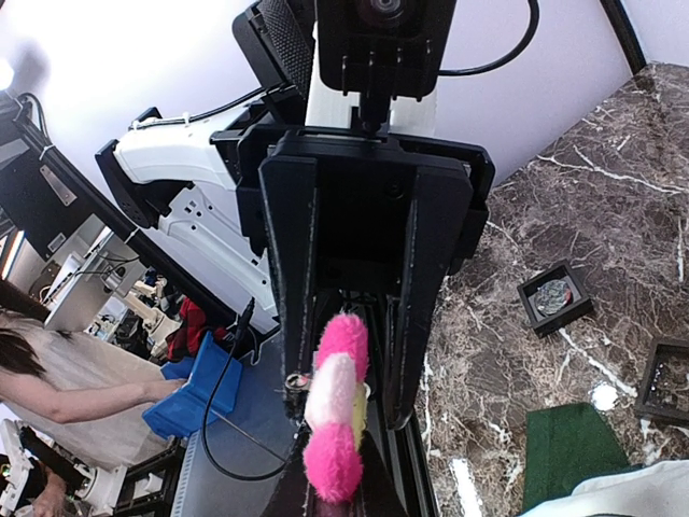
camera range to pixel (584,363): 28.7 cm.
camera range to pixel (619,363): 25.7 cm.
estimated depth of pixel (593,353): 28.5 cm.
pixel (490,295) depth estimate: 43.8 cm.
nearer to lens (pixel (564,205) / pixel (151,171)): Pixel (151,171).
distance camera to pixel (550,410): 27.8 cm.
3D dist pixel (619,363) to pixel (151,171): 48.2 cm.
